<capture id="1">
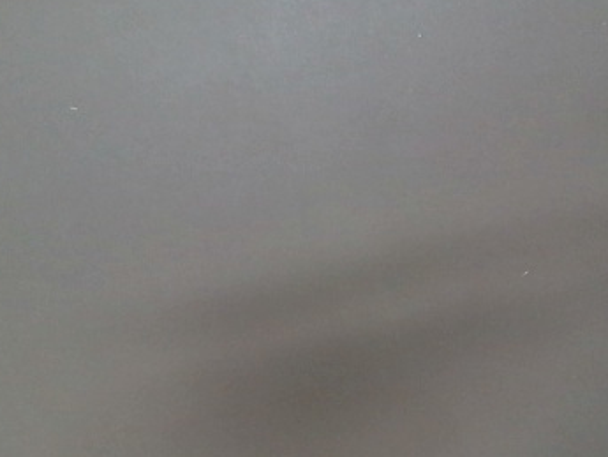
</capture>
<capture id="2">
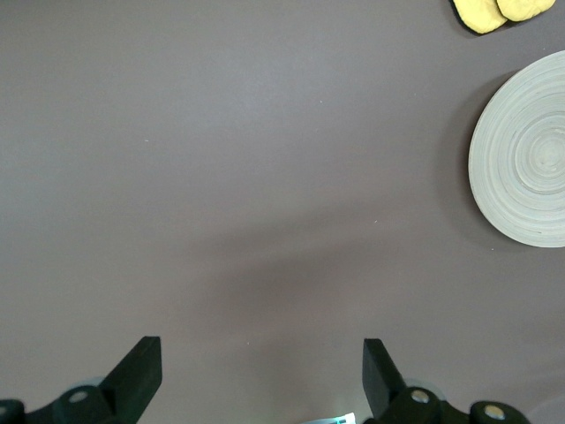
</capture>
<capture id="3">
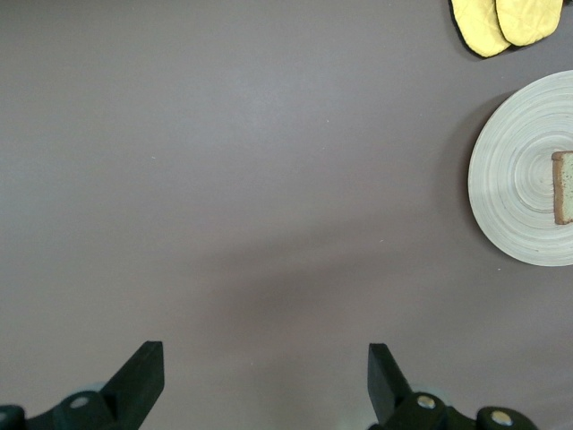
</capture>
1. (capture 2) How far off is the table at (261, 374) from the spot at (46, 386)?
0.398 m.
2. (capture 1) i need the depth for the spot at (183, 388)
0.591 m.
